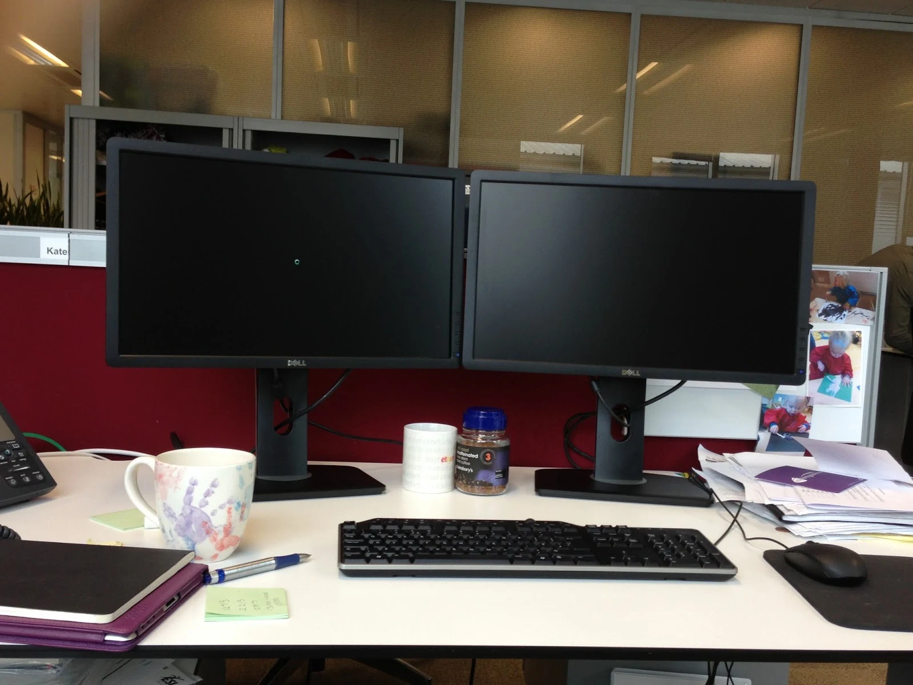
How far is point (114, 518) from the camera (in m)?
0.857
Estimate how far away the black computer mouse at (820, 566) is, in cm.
75.6
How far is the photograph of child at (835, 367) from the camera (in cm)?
125.3
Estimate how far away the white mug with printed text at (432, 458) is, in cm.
104.4
